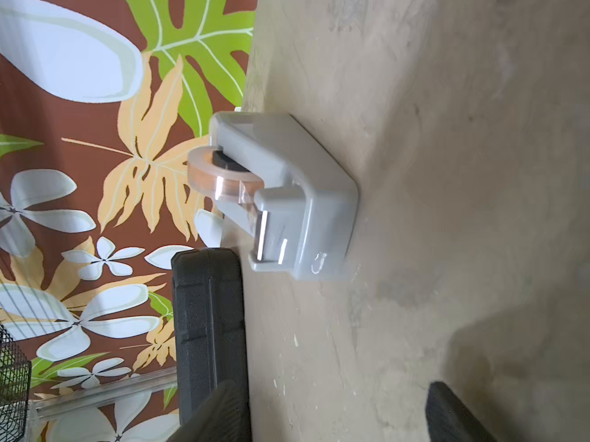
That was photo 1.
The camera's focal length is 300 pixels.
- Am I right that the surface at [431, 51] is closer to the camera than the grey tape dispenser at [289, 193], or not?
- Yes
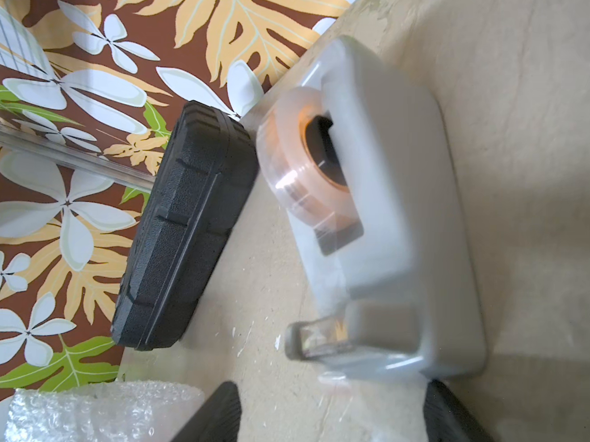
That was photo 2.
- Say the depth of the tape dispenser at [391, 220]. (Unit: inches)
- 3.4 inches
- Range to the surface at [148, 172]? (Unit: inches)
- 32.8 inches
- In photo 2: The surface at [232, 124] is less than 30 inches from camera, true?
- Yes
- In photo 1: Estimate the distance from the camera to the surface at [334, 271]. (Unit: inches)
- 6.1 inches
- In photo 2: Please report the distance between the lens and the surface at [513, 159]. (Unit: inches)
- 3.6 inches
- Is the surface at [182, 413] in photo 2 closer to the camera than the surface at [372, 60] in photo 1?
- No
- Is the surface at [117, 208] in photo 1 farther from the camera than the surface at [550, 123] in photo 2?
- Yes
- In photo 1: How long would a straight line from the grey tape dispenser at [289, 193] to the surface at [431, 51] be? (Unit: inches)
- 2.9 inches
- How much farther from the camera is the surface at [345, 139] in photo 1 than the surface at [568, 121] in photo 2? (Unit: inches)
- 2.6 inches
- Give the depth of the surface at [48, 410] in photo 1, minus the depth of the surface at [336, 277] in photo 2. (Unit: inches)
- 25.7 inches
